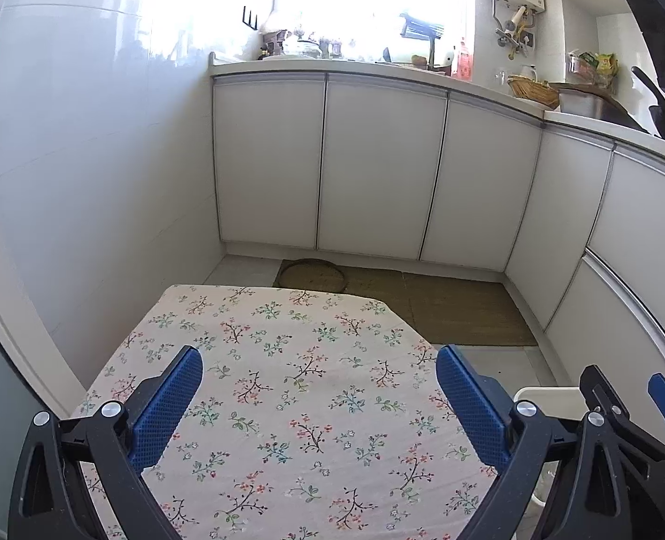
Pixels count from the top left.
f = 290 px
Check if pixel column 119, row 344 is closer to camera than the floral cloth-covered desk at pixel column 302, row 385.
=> nope
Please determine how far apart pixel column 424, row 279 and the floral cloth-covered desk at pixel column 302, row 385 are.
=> It comes to 86.4 cm.
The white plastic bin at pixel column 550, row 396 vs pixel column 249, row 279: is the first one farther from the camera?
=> nope
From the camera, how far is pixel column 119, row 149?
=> 47.3 cm or so.
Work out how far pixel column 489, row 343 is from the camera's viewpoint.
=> Estimated at 84.0 cm.
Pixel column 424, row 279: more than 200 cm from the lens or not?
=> nope
